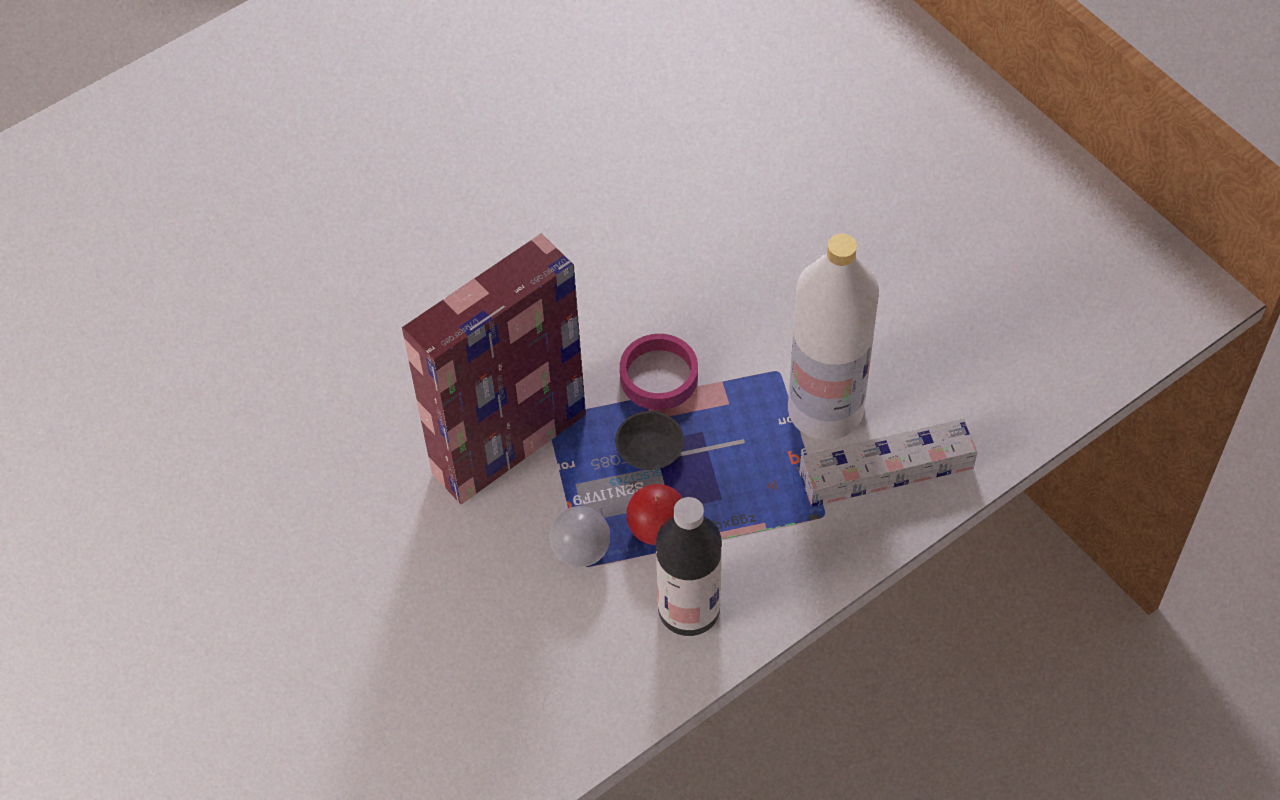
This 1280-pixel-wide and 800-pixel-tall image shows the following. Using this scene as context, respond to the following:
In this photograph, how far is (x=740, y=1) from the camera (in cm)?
274.6

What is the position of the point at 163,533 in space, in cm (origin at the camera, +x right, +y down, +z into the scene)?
(-53.6, 15.0, 232.2)

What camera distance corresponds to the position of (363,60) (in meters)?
2.70

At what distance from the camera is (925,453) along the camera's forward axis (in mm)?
2312

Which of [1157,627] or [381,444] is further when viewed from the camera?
[1157,627]

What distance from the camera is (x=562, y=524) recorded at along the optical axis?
7.367 ft

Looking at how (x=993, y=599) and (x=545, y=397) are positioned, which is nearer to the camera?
(x=545, y=397)

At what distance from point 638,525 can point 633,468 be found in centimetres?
11.1

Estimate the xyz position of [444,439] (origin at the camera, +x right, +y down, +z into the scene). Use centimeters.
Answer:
(-21.1, 4.3, 222.8)

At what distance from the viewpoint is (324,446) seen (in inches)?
93.71

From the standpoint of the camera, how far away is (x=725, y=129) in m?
2.63

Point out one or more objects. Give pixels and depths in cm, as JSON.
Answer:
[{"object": "box", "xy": [498, 367], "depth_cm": 218.5}]

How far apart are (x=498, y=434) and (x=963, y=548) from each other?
1136 mm

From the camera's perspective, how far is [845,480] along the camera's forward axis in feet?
7.53

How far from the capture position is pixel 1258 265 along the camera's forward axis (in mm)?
2430

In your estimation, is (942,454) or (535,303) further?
(942,454)

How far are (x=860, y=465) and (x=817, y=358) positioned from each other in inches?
5.77

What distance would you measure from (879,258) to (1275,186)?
46.8 centimetres
